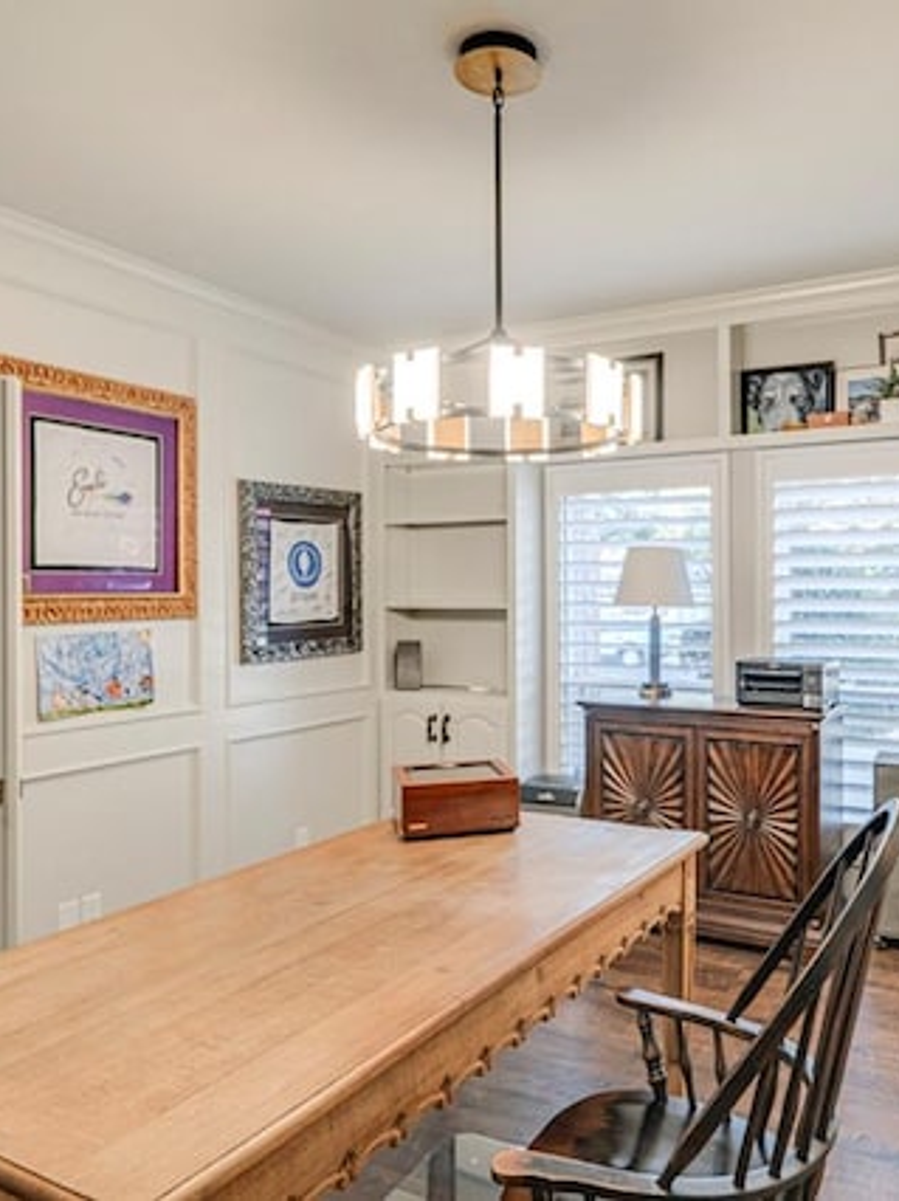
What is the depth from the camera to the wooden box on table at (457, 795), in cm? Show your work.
Opposite edges: (396, 804), (521, 793)
True size parallel to the image plane ~ 30.7 cm
Size in the image = sqrt((521 - 396)**2 + (804 - 793)**2) = 125 px
Focal length ~ 970 px
Distance = focal length * true size / size in the image = 970 * 30.7 / 125 = 238.2 cm
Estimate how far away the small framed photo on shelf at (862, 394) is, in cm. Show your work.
Opposite edges: (862, 366), (862, 423)
True size parallel to the image plane ~ 24.0 cm
Size in the image = 423 - 366 = 57 px
Distance = focal length * true size / size in the image = 970 * 24.0 / 57 = 408.4 cm
